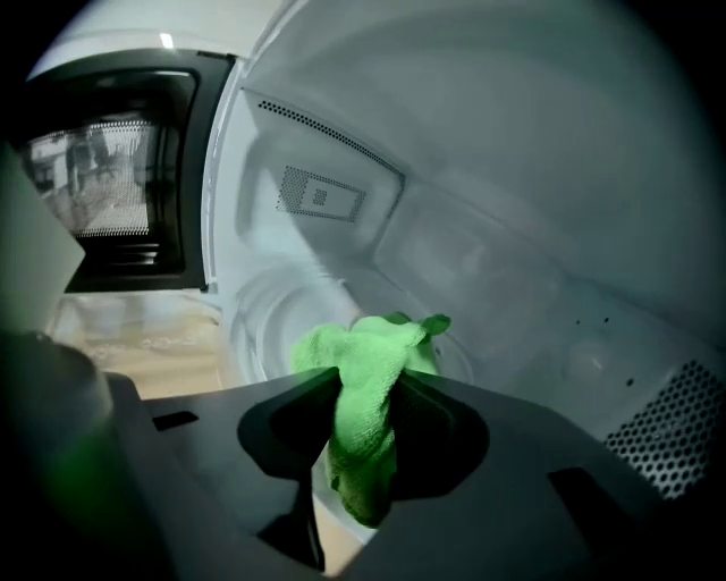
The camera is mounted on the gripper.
Q: Can you see whether the point at (435, 305) or the green cloth at (370, 397) is farther from the camera?
A: point at (435, 305)
Q: Please give distance of the point at (288, 153) from the green cloth at (370, 397). Measure in m. Number only.
A: 0.216
Q: Which has the lower depth value, the point at (284, 247) or the point at (227, 363)?
A: point at (227, 363)
Q: What depth does the camera see the point at (346, 401) at? Measure in m. Number only.
A: 0.079
Q: I want the one farther from the camera, the point at (258, 258) or the point at (288, 153).
A: point at (258, 258)
Q: Roughly how far is the point at (284, 247) from the point at (227, 363) in the actual scene? Measure in m. Number only.
A: 0.153
Q: I need to know if the point at (288, 224) is closer than 0.5 m to the camera. (yes/no)
A: Yes.
